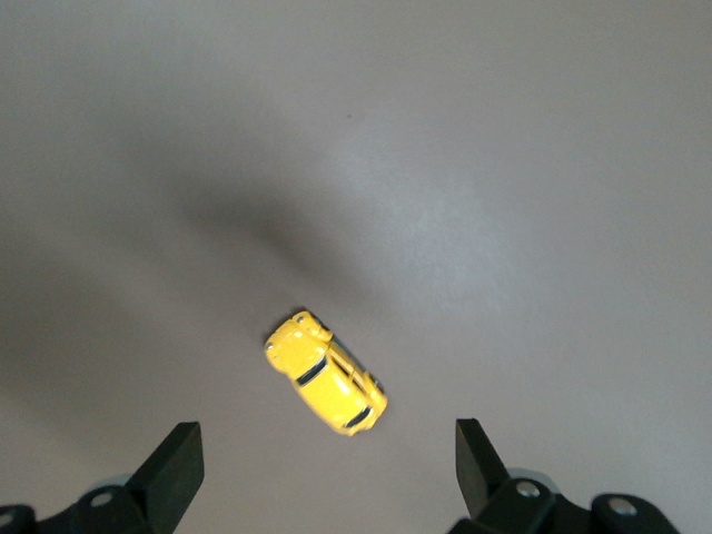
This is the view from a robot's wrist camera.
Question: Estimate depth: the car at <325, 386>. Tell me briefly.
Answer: It's roughly 31.1 cm from the lens.

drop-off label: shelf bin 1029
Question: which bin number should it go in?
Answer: bin 1029

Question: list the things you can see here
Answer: toy car, two gripper fingers, grey surface

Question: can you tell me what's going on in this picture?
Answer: a small yellow toy car sits on a plain grey surface, with the two black fingers of a gripper at the bottom edge.

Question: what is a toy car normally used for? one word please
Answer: playing

